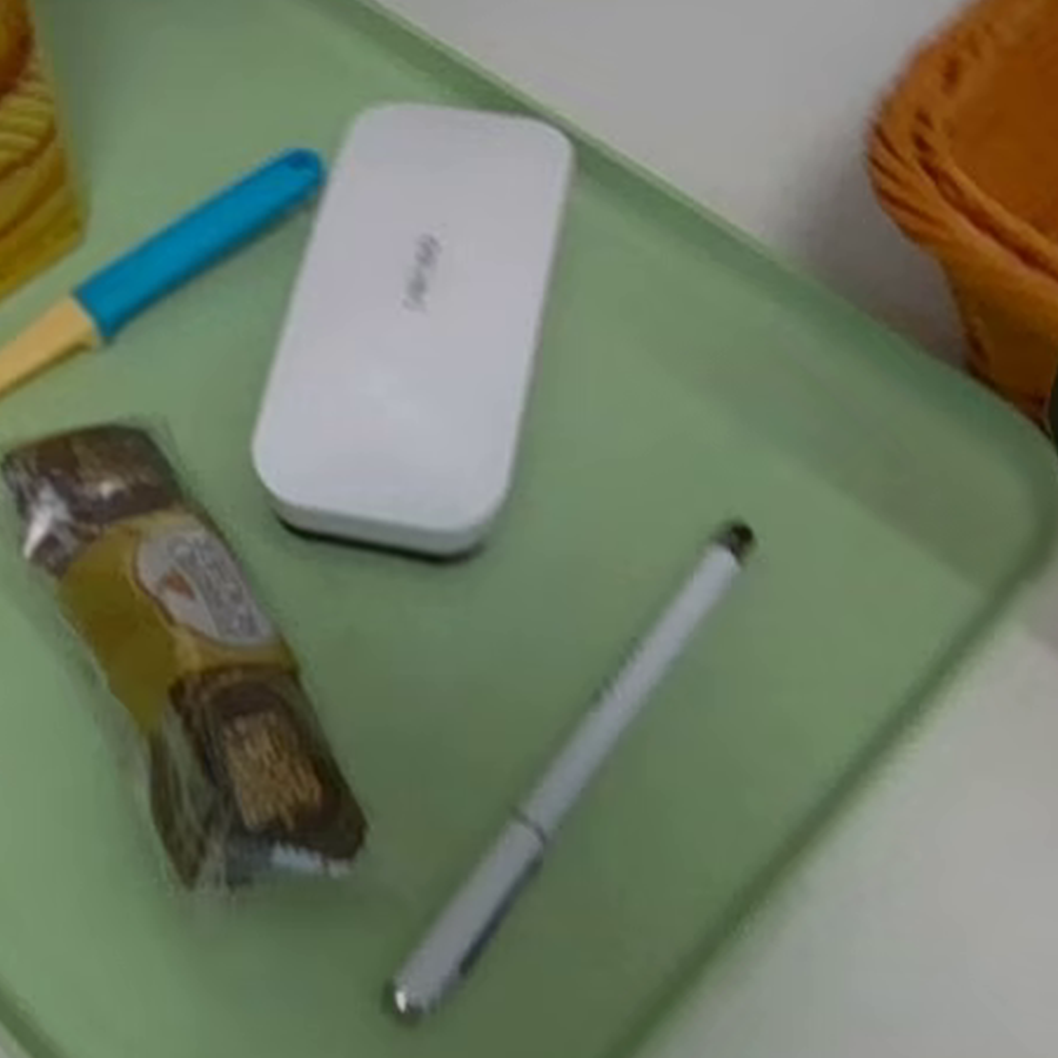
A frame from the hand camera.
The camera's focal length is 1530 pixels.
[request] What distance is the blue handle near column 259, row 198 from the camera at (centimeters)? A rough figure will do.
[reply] 41
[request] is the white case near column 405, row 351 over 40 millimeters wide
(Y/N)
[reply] Y
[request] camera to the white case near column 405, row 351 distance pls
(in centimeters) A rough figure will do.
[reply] 36
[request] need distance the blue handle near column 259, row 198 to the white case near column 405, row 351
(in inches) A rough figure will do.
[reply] 3
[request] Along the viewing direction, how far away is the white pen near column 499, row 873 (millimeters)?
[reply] 316
